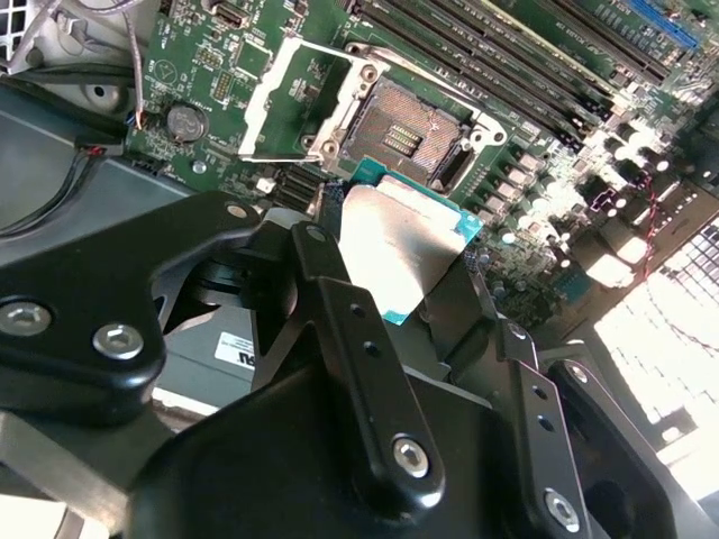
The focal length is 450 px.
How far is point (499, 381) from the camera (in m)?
0.101
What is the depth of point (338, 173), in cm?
26.9
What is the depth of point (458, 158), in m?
0.261
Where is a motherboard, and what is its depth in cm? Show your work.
Location: (537, 112)
Edge pixels: (142, 163), (677, 163)
Size in pixels = 677 − 142 = 535 px
Real size ≈ 31.7 cm
Depth = focal length × real size / size in pixels = 450 × 31.7 / 535 = 26.7 cm
